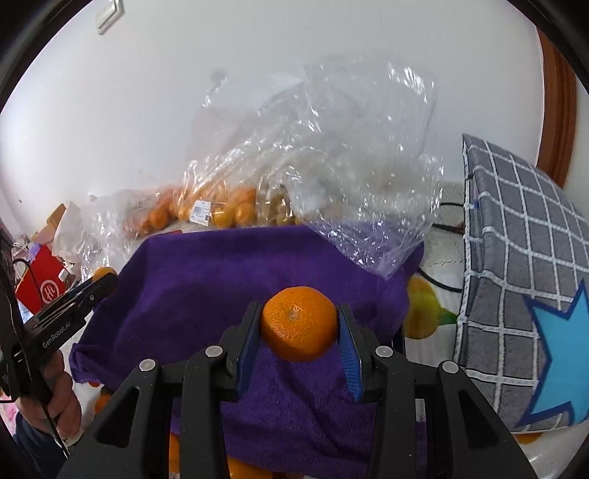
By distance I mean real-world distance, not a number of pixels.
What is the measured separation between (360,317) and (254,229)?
0.475 ft

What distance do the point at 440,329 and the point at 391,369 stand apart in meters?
0.129

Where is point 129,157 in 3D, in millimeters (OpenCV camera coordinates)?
(-403, -222, 396)

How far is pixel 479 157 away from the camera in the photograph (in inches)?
7.40

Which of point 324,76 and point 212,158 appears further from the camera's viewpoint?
point 212,158

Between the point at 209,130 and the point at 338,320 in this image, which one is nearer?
the point at 338,320

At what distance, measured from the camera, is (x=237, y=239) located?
0.833 ft

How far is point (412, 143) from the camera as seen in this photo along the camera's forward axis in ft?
0.488

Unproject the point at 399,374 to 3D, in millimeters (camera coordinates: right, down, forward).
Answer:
(34, 41, 62)

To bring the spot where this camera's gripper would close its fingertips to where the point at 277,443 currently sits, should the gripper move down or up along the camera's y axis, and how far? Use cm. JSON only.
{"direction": "down", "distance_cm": 9.2}

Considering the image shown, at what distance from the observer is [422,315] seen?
0.560 ft

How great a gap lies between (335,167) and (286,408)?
231mm

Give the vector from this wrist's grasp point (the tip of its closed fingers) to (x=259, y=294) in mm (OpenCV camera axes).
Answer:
(-39, 6, 87)

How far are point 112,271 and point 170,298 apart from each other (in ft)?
0.265

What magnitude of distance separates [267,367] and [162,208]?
371 mm

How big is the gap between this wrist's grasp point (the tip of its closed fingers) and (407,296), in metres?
0.081

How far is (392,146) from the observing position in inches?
6.55

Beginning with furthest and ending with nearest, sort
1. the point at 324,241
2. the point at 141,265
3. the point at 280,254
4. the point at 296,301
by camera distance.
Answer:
the point at 141,265
the point at 280,254
the point at 324,241
the point at 296,301

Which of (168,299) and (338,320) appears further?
(168,299)

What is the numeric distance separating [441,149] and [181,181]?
0.496 m

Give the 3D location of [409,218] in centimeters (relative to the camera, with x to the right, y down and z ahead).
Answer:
(9.3, -2.7, 17.3)

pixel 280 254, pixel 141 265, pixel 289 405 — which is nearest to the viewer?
pixel 289 405

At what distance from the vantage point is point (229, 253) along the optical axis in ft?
0.859

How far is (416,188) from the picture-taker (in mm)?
171

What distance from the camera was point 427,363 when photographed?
13.9 cm

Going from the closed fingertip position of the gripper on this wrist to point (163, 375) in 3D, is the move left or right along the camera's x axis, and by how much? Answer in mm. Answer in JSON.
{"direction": "left", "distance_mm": 51}

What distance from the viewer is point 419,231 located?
16.1cm
